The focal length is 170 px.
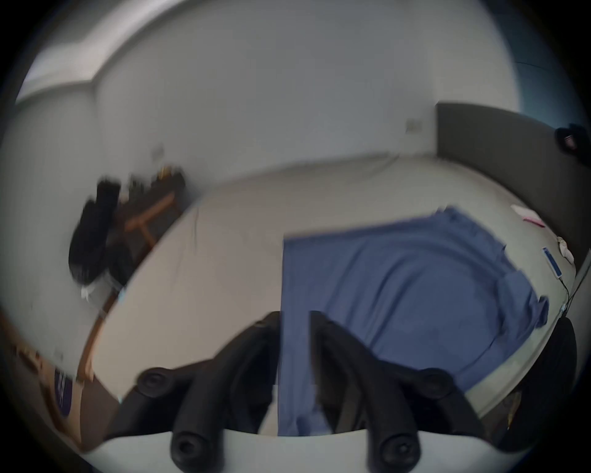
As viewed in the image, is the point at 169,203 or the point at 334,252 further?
the point at 169,203

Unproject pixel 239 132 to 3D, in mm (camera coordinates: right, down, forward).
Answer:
(-416, -782, 1111)

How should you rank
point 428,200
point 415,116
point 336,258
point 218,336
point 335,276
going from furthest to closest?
point 415,116 > point 428,200 > point 336,258 > point 335,276 > point 218,336

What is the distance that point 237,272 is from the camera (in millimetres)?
435

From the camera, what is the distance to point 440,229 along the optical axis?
1.333ft

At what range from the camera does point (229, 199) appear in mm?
871

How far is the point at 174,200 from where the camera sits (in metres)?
1.080

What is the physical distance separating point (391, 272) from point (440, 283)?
0.121 m

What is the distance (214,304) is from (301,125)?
1.241m

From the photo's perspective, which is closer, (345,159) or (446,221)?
(446,221)

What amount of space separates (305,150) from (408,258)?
1131 mm

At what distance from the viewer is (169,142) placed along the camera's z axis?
108.4 centimetres

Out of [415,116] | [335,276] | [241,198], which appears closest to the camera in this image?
[335,276]

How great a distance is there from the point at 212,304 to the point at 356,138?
4.523 feet

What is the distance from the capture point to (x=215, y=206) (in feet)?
2.782

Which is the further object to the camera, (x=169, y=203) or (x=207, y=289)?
(x=169, y=203)

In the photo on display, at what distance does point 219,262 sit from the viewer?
47.8cm

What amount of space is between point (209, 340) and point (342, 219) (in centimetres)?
49.0

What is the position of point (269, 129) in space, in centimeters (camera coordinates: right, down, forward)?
(-19.0, -78.7, 111.5)

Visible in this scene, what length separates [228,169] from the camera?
129.2 cm

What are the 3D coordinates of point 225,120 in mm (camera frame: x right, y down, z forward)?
(-519, -867, 1043)

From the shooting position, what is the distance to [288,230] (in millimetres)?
543

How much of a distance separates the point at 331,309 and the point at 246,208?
22.95 inches
